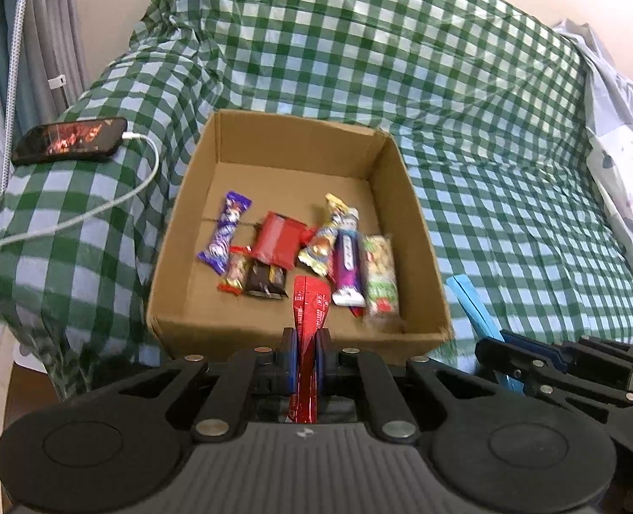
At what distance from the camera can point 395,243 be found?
410mm

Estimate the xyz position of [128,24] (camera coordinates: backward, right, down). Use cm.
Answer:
(-60.9, -53.7, -67.8)

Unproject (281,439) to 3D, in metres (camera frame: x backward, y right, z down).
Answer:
(-0.056, -0.007, 0.036)

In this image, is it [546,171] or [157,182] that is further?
[546,171]

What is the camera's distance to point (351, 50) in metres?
0.596

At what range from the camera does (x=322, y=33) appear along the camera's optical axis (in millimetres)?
568

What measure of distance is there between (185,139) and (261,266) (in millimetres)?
302

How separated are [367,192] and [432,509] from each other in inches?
19.66

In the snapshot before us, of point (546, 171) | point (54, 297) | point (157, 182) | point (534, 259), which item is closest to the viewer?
point (54, 297)

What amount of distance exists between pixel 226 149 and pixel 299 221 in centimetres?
17.0

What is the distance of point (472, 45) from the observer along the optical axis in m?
0.583

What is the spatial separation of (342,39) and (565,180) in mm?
788

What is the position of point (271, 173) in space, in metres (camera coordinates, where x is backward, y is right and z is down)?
(-0.492, -0.072, -0.134)

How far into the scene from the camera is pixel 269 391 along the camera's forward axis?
0.307 ft

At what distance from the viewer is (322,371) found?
0.098 m

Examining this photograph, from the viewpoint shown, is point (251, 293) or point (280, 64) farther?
point (280, 64)

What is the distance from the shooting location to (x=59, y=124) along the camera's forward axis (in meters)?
0.281

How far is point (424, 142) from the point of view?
0.682 m

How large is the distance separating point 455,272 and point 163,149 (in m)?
0.484

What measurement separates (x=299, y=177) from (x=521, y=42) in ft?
2.416

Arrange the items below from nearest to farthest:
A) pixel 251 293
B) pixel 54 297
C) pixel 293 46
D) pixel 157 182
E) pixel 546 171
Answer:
pixel 54 297, pixel 251 293, pixel 157 182, pixel 293 46, pixel 546 171

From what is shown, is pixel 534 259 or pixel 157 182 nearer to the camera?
pixel 157 182

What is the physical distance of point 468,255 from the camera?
506 millimetres
